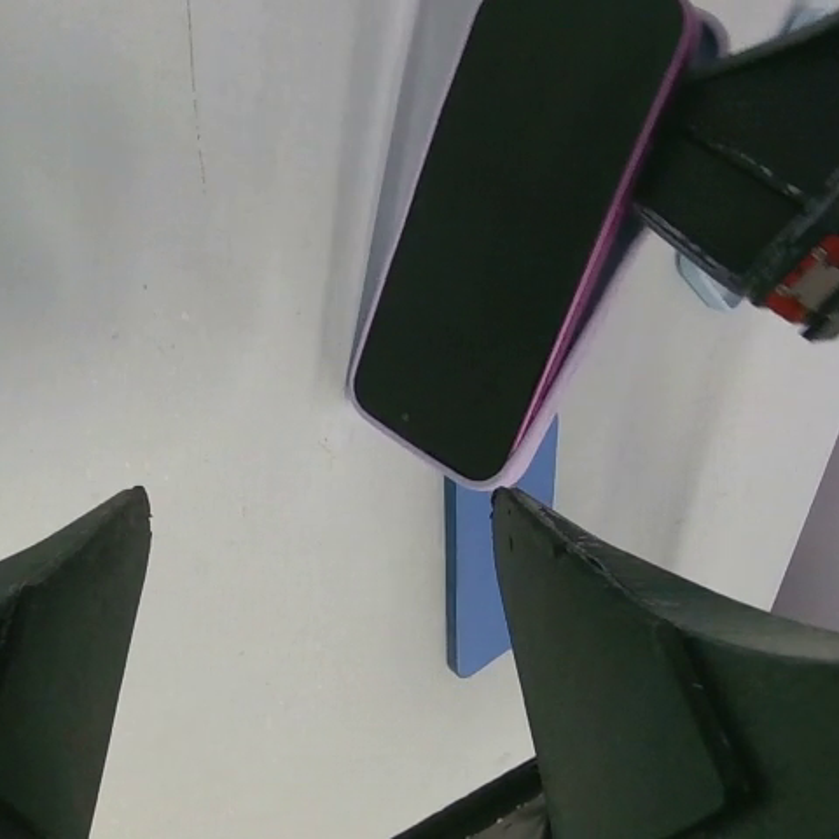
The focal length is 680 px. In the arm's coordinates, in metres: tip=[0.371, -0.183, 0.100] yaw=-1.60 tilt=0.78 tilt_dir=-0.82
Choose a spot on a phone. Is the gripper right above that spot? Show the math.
Phone: at (560, 88)
Where the gripper would land: (162, 400)
Gap right in the image ≈ 0.099 m
Gap up in the image ≈ 0.090 m
Image right, in the arm's axes = (cos(yaw), sin(yaw)) = (cos(-1.60), sin(-1.60)) = (-0.029, -1.000)
Image up, in the arm's axes = (-sin(yaw), cos(yaw)) = (1.000, -0.029)
Move = gap right × image right + gap up × image up = 0.099 × (-0.029, -1.000) + 0.090 × (1.000, -0.029) = (0.087, -0.102) m
New position = tip + move = (0.371, -0.183) + (0.087, -0.102) = (0.458, -0.285) m
Distance to move = √(0.087² + (-0.102)²) = 0.134 m
Lined up (within 0.02 m)? 0.134 ≥ 0.02, so no
